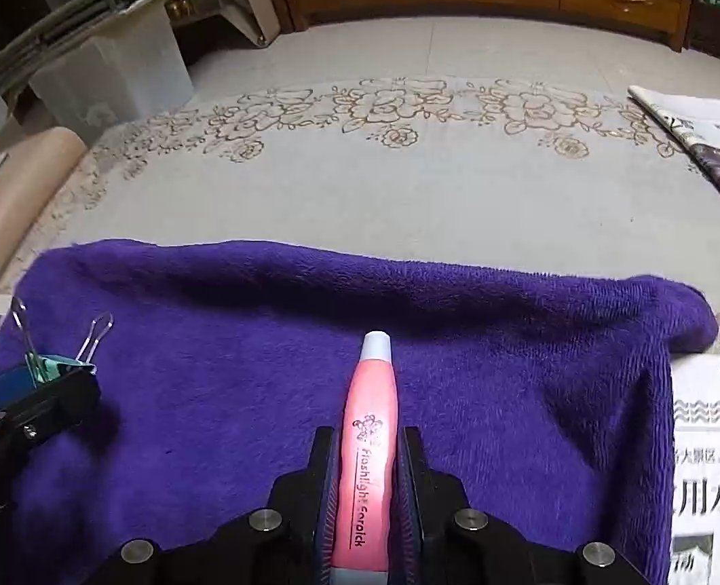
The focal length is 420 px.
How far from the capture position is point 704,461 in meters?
0.113

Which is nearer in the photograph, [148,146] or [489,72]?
[148,146]

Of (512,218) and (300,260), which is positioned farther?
(512,218)

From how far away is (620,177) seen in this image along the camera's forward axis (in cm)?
21.0

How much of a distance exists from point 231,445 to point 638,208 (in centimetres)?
23.8

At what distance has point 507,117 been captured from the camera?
25.7 centimetres

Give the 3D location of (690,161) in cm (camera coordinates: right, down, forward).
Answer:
(22.7, -9.9, 21.3)

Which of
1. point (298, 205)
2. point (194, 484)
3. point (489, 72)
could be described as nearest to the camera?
point (194, 484)

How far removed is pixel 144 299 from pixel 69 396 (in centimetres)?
7.9

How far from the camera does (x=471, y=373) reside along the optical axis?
5.89 inches

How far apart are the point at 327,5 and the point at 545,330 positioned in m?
1.888

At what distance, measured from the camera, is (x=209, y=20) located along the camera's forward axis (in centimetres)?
160.4

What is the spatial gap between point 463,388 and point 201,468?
10.7cm

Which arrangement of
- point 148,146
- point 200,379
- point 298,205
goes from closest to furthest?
point 200,379 < point 298,205 < point 148,146

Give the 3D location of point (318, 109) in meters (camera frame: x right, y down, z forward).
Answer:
(-0.032, -0.142, 0.301)

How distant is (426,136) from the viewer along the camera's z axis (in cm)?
25.5

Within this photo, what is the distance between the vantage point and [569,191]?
0.684ft

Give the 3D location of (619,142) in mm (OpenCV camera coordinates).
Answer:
(173, -106, 230)

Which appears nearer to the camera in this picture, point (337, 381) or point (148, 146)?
point (337, 381)

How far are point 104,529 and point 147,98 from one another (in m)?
1.443

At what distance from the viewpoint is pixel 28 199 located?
0.310 m

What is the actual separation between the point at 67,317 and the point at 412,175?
0.725 feet

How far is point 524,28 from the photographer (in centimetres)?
134.9
